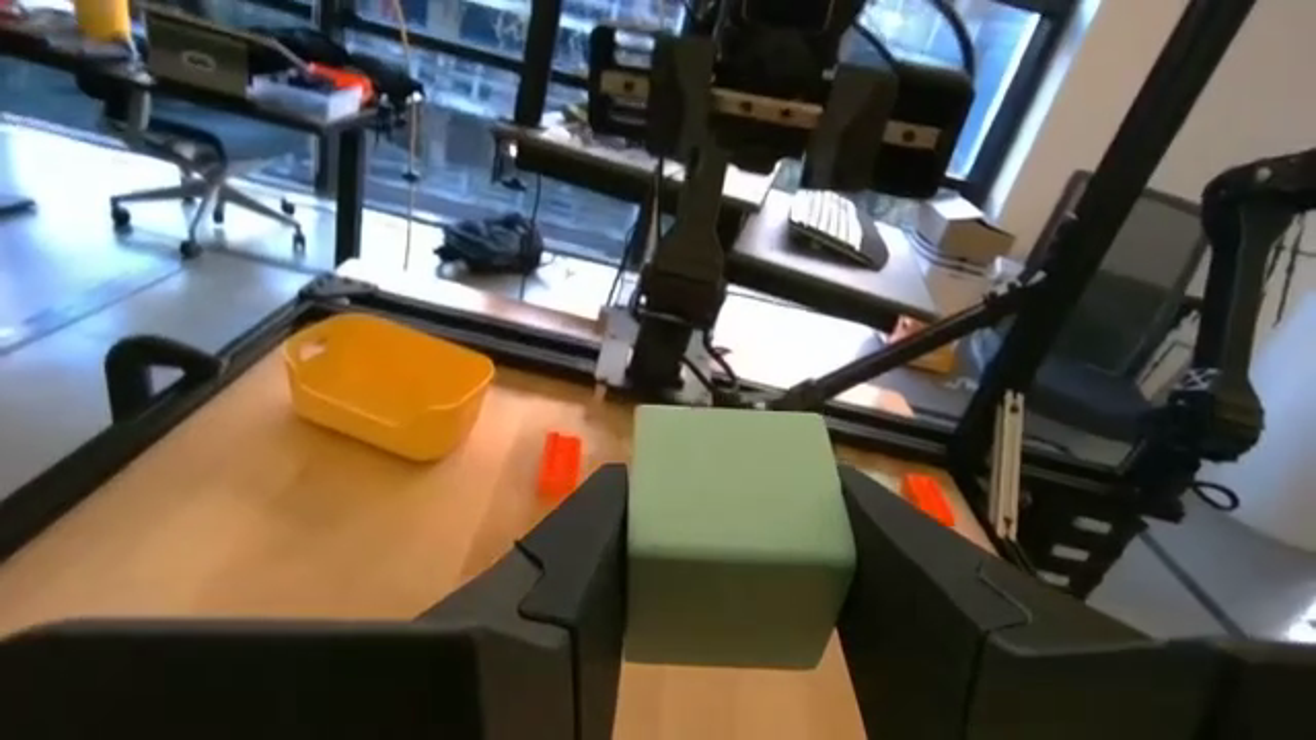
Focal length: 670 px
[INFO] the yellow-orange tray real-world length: 167 mm
